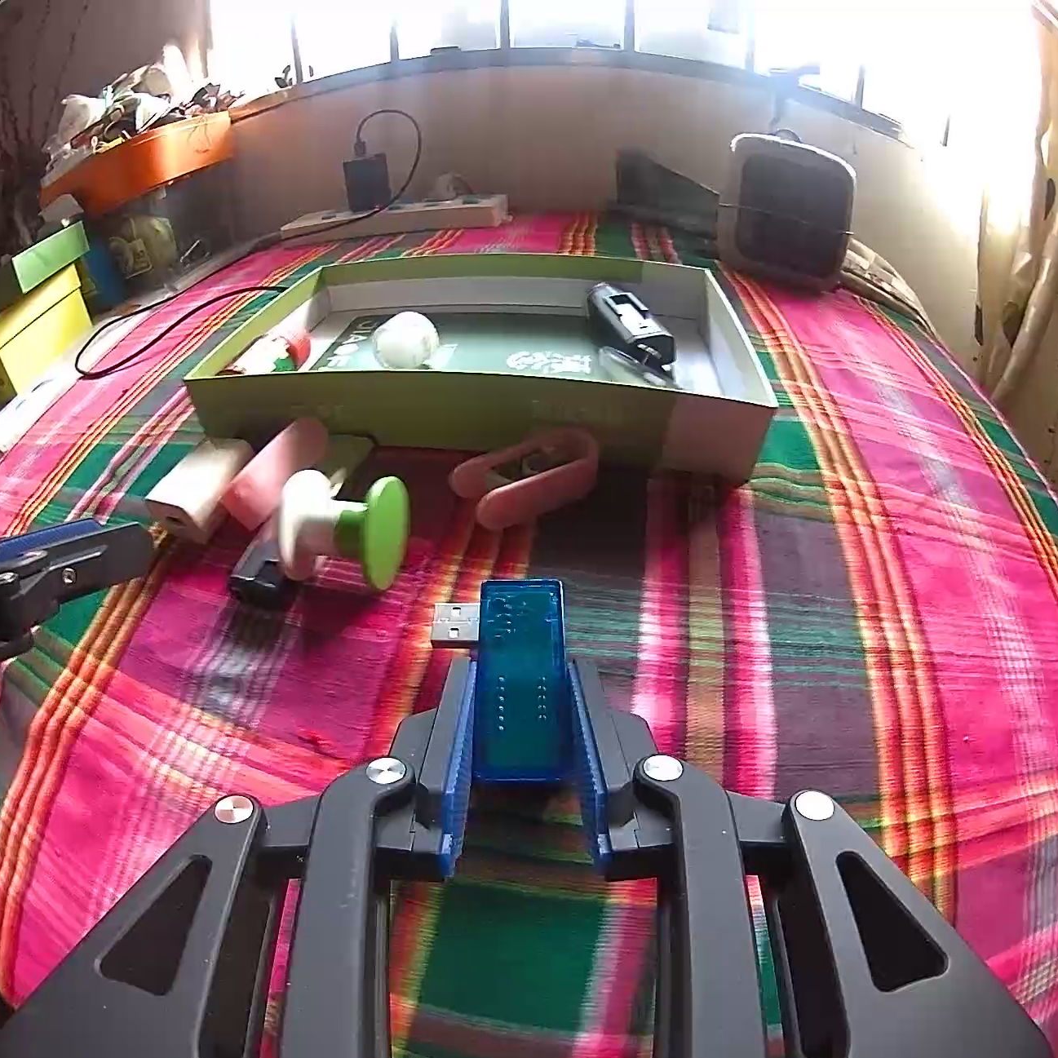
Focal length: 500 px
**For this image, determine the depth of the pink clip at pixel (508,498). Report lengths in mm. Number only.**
154

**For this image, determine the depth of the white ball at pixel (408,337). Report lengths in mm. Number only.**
211

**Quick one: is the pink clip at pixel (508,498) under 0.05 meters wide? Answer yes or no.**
Yes

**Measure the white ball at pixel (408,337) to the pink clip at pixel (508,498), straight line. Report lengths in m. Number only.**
0.11

